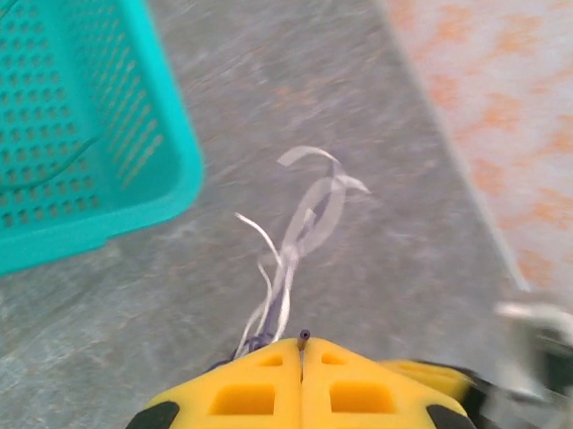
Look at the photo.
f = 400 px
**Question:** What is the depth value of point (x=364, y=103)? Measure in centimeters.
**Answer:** 45.8 centimeters

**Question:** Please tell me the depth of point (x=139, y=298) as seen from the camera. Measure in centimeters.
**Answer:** 29.1 centimeters

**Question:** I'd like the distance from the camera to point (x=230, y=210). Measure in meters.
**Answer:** 0.344 meters

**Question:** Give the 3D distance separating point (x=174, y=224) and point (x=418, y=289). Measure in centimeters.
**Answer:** 25.2 centimeters

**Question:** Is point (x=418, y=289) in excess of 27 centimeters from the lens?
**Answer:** yes

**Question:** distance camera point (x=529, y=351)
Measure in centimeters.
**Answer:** 14.8 centimeters

